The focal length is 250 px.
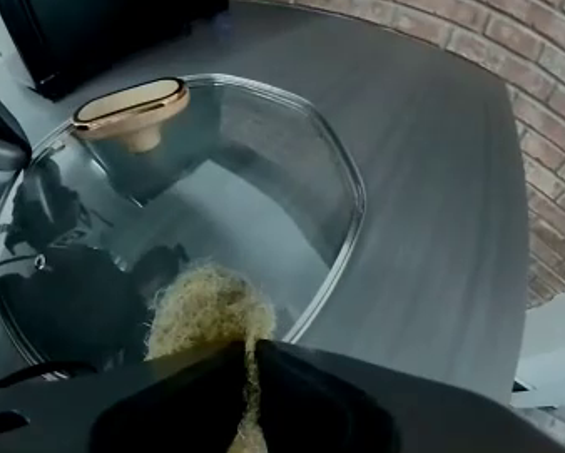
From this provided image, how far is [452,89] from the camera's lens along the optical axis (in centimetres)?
31.1

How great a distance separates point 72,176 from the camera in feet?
0.574

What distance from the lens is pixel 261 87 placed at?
0.823ft

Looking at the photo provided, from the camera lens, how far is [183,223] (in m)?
0.162

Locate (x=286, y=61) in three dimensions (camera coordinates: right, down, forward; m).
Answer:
(0.010, -0.226, 0.306)

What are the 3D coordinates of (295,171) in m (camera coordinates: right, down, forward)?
(0.010, -0.043, 0.194)

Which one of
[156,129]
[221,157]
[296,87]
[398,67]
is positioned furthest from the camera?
[398,67]

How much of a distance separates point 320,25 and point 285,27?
0.075 meters

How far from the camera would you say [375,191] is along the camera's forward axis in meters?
0.189

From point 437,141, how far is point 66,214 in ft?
1.133

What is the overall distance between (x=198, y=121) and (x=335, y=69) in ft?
0.672

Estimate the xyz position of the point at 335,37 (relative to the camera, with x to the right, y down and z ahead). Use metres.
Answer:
(0.100, -0.331, 0.378)

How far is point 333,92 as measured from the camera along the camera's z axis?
0.265 meters

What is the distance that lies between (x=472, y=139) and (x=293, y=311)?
27.4cm

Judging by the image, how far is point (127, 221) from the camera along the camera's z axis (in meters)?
0.158

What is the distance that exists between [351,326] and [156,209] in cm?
14.9

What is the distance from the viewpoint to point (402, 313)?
0.460 feet

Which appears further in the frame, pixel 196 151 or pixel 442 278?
pixel 196 151

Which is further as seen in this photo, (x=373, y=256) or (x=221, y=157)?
(x=221, y=157)

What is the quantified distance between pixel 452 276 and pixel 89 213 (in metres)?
0.262

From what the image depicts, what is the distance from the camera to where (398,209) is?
18.2 centimetres

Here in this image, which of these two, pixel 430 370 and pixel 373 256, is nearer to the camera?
pixel 430 370

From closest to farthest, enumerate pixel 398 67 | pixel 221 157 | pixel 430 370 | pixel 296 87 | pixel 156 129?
pixel 430 370
pixel 156 129
pixel 221 157
pixel 296 87
pixel 398 67
